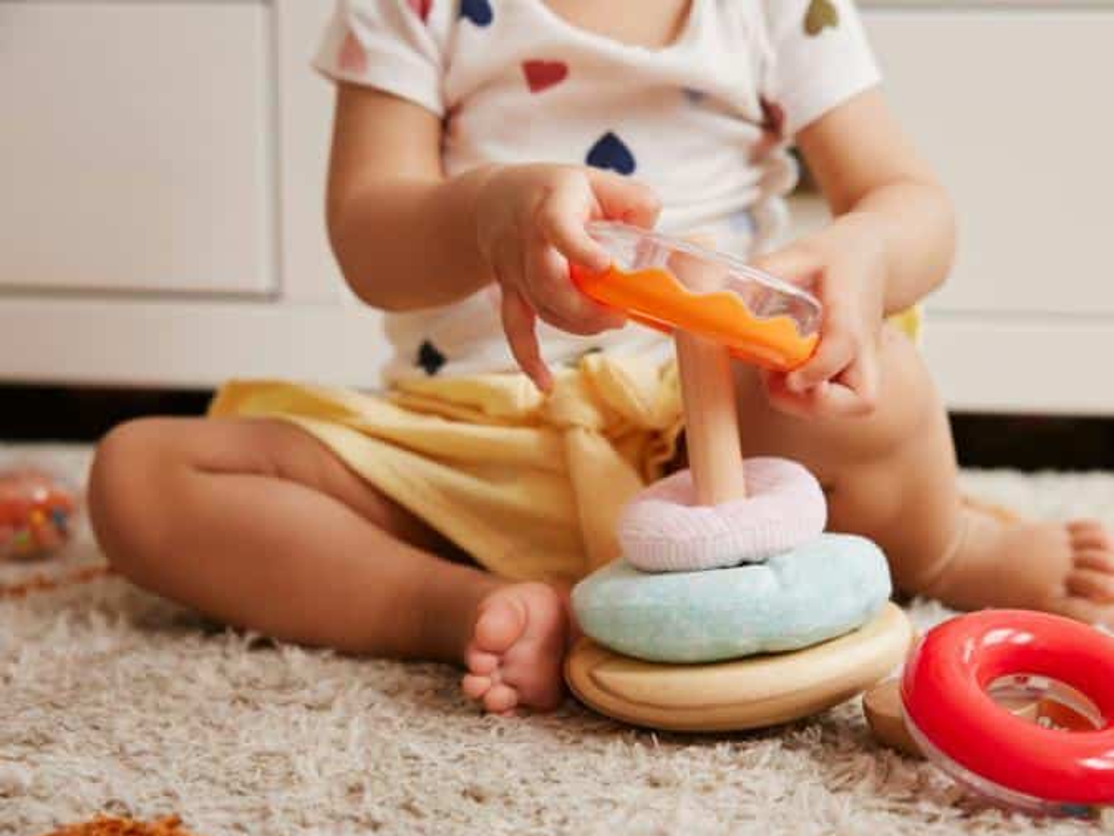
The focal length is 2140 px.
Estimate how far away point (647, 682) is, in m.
0.85
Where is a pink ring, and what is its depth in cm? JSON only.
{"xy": [723, 524], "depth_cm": 85.4}
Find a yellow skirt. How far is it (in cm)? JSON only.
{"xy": [503, 452], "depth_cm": 104.0}
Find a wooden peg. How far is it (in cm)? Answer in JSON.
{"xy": [710, 420], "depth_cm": 86.7}
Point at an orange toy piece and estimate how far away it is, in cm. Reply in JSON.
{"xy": [703, 294], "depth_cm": 79.7}
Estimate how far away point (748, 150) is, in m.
1.14
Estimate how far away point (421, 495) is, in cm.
104.4
